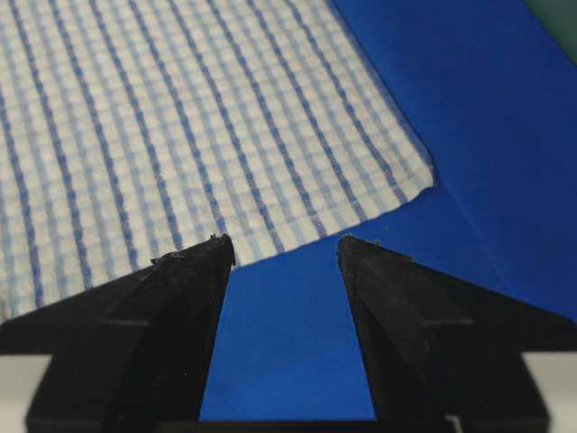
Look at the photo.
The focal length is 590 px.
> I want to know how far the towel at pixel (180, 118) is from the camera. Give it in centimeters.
Around 38.3 cm.
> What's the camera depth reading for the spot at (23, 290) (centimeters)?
Around 32.5 cm.
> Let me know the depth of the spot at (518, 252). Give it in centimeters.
Around 34.6 cm.
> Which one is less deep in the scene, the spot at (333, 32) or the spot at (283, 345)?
The spot at (283, 345).
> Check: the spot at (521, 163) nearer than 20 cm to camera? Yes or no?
No.
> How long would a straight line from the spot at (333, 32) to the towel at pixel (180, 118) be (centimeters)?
Around 12.9 cm.
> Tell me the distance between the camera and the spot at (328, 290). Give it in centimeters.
Around 33.3 cm.
